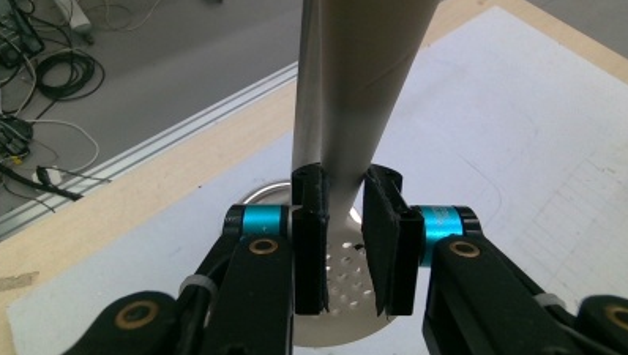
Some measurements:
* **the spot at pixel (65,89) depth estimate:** 1228 mm
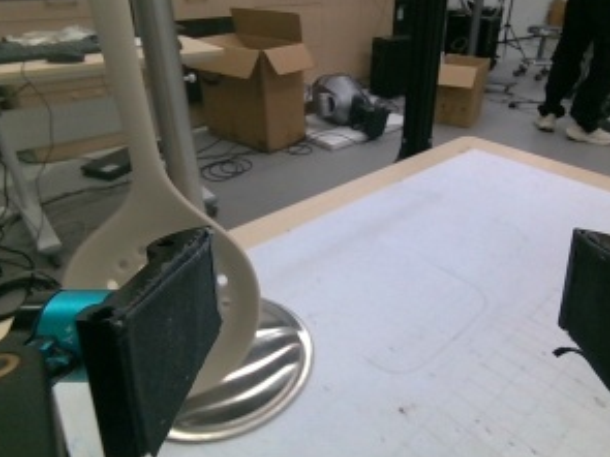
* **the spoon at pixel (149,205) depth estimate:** 223 mm
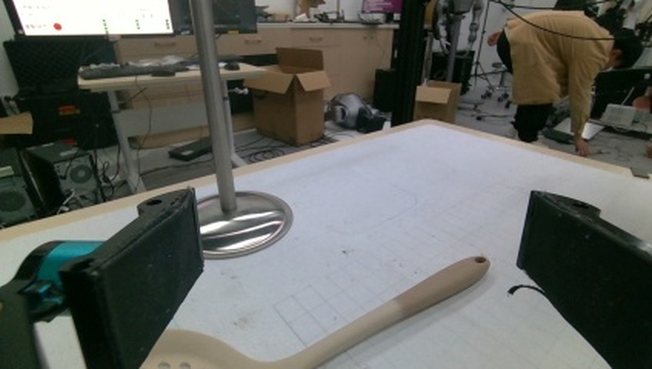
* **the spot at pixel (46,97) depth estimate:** 2164 mm
